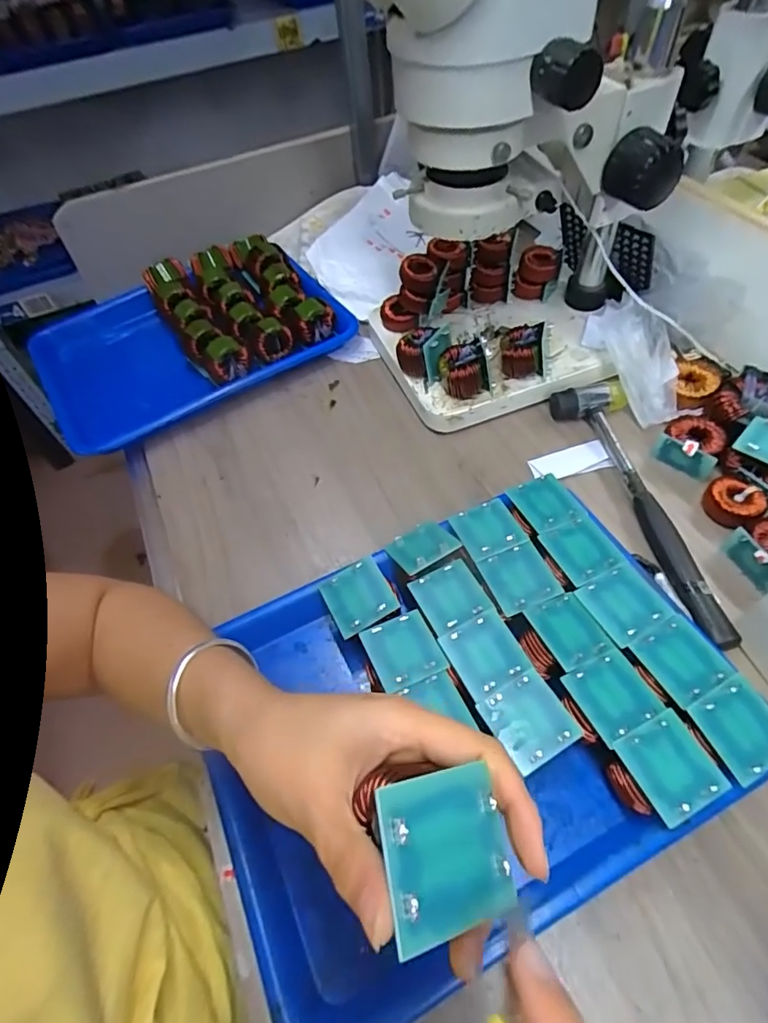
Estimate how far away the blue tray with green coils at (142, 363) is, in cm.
59.3
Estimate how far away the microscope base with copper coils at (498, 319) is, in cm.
53.5
